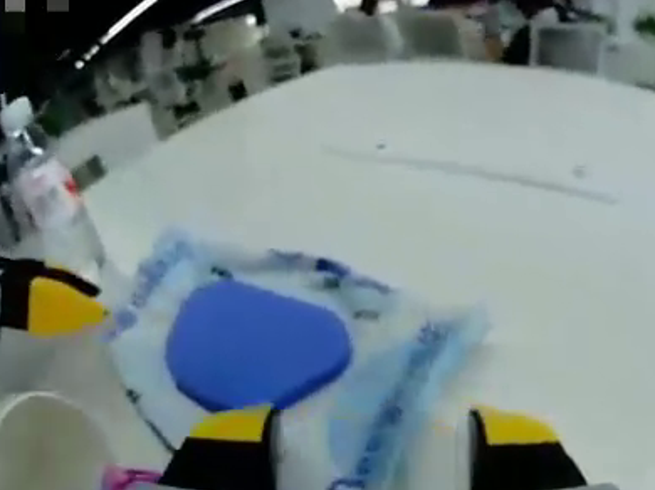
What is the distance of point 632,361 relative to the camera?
11.4 cm

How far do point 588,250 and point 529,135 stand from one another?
0.207m

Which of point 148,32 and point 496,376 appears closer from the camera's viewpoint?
point 496,376

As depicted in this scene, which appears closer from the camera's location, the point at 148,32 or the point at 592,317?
the point at 592,317

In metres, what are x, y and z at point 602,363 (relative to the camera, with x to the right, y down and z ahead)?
(0.124, 0.054, 0.120)

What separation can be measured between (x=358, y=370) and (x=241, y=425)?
0.065 m

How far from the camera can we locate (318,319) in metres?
0.170

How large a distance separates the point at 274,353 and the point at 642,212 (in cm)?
27.6

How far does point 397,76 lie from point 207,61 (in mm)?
4798

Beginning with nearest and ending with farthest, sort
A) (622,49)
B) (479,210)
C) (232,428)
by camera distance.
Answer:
1. (232,428)
2. (479,210)
3. (622,49)

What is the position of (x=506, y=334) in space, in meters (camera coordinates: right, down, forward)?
(0.084, 0.043, 0.150)

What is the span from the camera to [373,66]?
85.2 centimetres

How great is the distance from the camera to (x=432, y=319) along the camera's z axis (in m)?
0.152

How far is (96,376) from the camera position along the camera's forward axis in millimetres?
182

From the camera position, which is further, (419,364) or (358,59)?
(358,59)

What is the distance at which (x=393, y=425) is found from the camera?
0.359 ft

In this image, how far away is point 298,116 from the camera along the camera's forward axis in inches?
21.48

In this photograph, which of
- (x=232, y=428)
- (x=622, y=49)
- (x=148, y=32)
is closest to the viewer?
(x=232, y=428)

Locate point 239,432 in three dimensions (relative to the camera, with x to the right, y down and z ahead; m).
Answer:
(-0.026, 0.053, 0.090)

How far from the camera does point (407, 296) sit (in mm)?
176

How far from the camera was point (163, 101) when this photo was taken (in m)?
4.427

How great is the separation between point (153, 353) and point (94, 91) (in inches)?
220.35

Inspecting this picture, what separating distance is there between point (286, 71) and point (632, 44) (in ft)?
11.741
